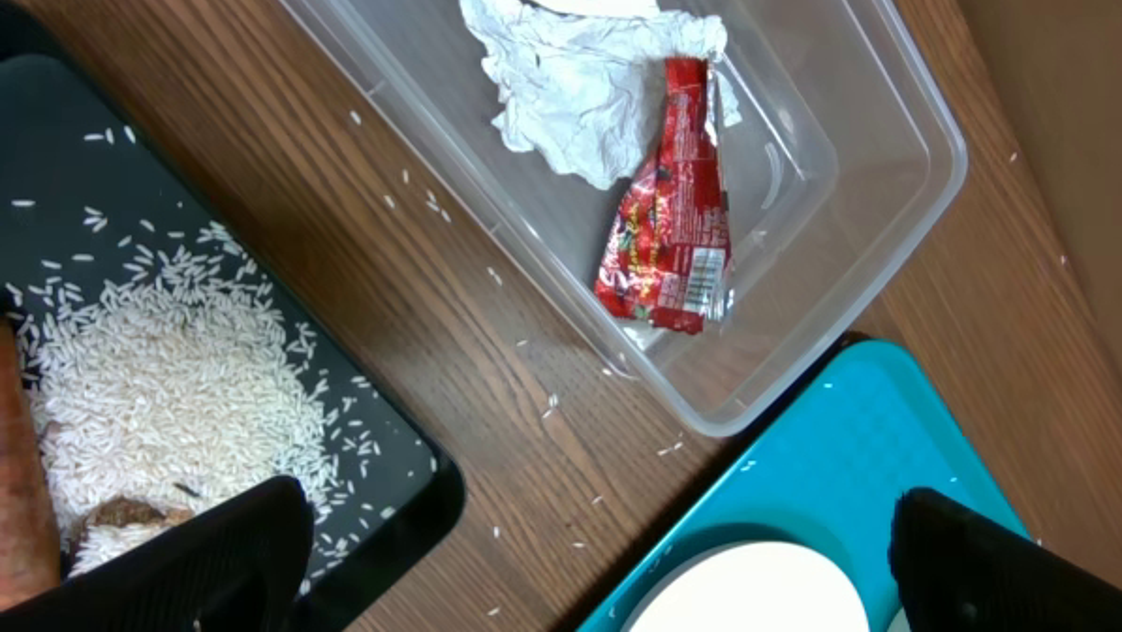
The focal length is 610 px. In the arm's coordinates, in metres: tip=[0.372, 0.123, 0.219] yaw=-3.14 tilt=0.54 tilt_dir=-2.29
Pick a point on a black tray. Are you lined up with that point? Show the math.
Black tray: at (68, 172)
Going straight down, the gripper lands at: (434, 336)
Error right in the image: about -0.144 m
Error up in the image: about 0.071 m
Image right, in the arm's axes = (cos(yaw), sin(yaw)) = (cos(-3.14), sin(-3.14)) = (-1.000, -0.002)
Image up, in the arm's axes = (-sin(yaw), cos(yaw)) = (0.002, -1.000)
Move = error right * image right + error up * image up = -0.144 * (-1.000, -0.002) + 0.071 * (0.002, -1.000) = (0.144, -0.071) m
Goal = tip + move = (0.372, 0.123) + (0.144, -0.071) = (0.516, 0.052) m
Distance to move = sqrt(0.144^2 + (-0.071)^2) = 0.161 m
Lined up (within 0.02 m)? 0.161 >= 0.02, so no
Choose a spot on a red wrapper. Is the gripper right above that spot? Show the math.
Red wrapper: at (666, 258)
Going straight down, the gripper lands at: (434, 336)
Error right in the image: about 0.112 m
Error up in the image: about 0.040 m
Image right, in the arm's axes = (cos(yaw), sin(yaw)) = (cos(-3.14), sin(-3.14)) = (-1.000, -0.002)
Image up, in the arm's axes = (-sin(yaw), cos(yaw)) = (0.002, -1.000)
Move = error right * image right + error up * image up = 0.112 * (-1.000, -0.002) + 0.040 * (0.002, -1.000) = (-0.112, -0.040) m
Goal = tip + move = (0.372, 0.123) + (-0.112, -0.040) = (0.260, 0.083) m
Distance to move = sqrt((-0.112)^2 + (-0.040)^2) = 0.119 m
Lined up (within 0.02 m)? 0.119 >= 0.02, so no
